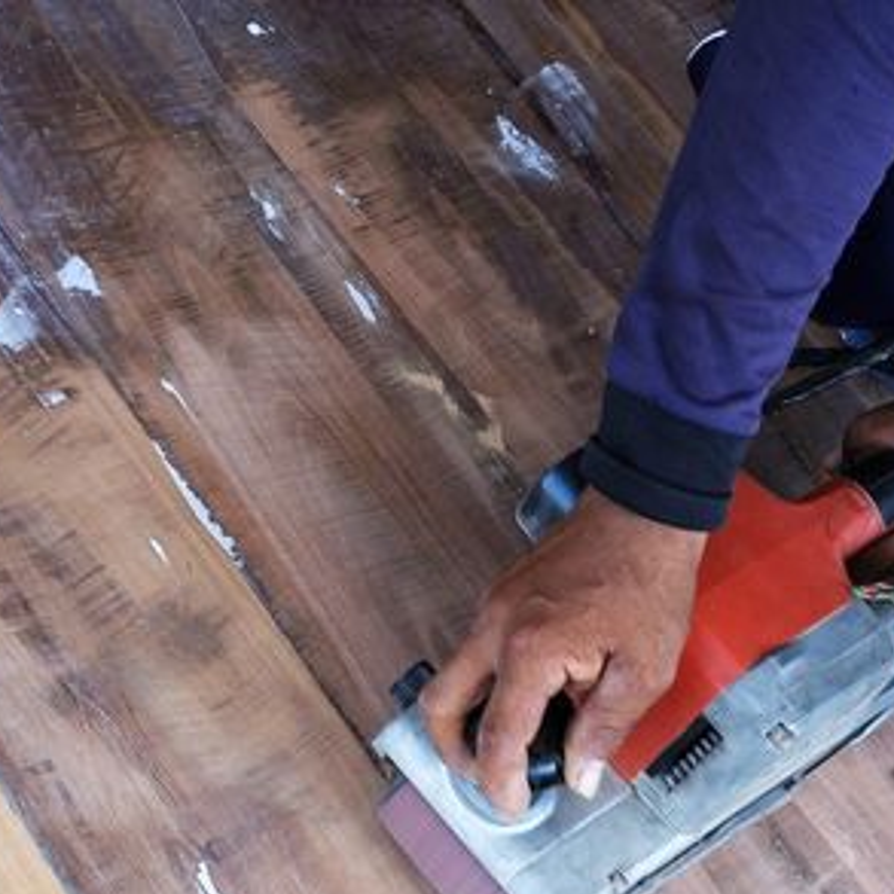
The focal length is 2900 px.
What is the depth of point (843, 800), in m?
1.66
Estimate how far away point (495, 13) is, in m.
1.81
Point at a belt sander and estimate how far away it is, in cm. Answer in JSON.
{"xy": [700, 733], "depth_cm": 148.5}
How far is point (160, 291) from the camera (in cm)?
168.7
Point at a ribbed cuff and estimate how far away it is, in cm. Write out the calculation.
Position in the image: (663, 462)
Endpoints: (599, 431), (730, 495)
Size in the image = sqrt((730 - 599)^2 + (495 - 431)^2) = 146 px
True size: about 7.2 cm
Depth = focal length * true size / size in the image = 2900 * 7.2 / 146 = 143.0 cm
